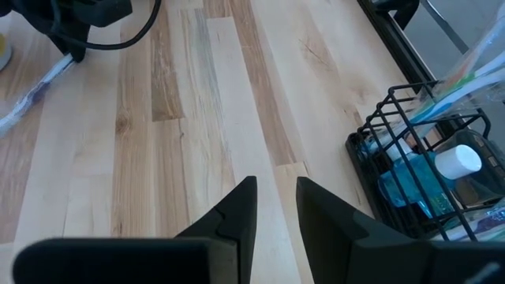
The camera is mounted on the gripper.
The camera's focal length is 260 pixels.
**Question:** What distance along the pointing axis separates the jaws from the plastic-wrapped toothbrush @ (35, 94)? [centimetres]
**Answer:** Around 22.8cm.

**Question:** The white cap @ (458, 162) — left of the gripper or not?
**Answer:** No.

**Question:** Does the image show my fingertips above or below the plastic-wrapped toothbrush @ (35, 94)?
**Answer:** Below.

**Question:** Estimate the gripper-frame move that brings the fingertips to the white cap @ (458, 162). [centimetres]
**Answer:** Right 14.8cm / down 2.7cm / forward 8.2cm.

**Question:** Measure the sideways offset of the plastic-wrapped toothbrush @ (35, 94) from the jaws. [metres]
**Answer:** Left 0.289m.

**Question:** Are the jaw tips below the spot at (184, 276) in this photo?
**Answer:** No.

